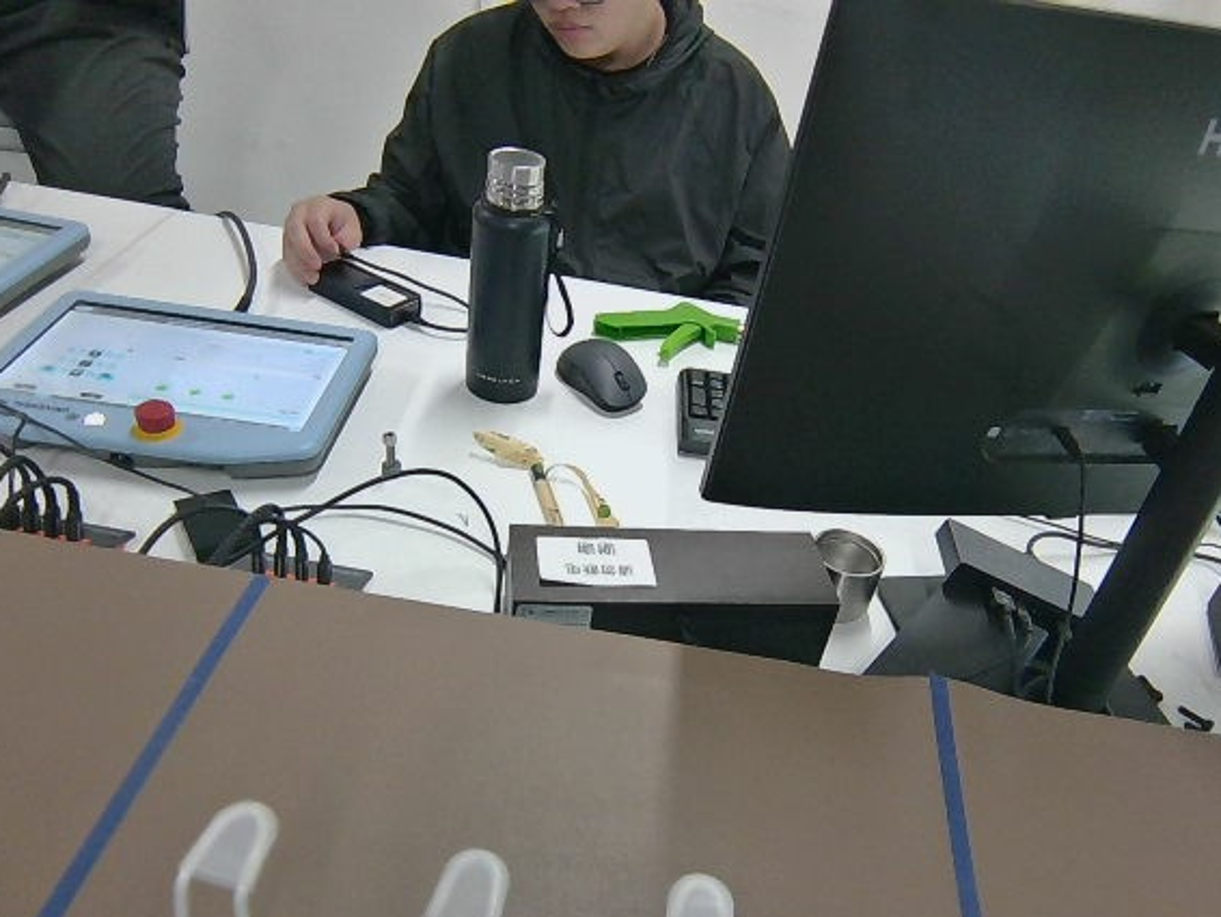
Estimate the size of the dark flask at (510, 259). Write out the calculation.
Physical size ≈ 22.8 cm
Endpoints: (505, 402), (514, 150)
Apparent size = √((514 - 505)² + (402 - 150)²) = 252 px
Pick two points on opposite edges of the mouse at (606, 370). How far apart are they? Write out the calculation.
Physical size ≈ 6.3 cm
Endpoints: (585, 397), (623, 350)
Apparent size = √((623 - 585)² + (397 - 350)²) = 60 px
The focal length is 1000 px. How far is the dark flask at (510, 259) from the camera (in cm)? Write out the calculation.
Distance = focal length × physical size / apparent size = 1000 × 22.8 / 252 = 90.5 cm
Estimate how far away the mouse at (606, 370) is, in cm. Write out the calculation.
Distance = focal length × physical size / apparent size = 1000 × 6.3 / 60 = 105.0 cm
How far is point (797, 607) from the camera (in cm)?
68.6
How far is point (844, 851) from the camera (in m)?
0.489
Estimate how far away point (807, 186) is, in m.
0.507
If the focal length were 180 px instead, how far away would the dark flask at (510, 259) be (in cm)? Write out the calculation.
Distance = focal length × physical size / apparent size = 180 × 22.8 / 252 = 16.3 cm
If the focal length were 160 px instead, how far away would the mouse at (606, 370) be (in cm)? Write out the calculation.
Distance = focal length × physical size / apparent size = 160 × 6.3 / 60 = 16.8 cm
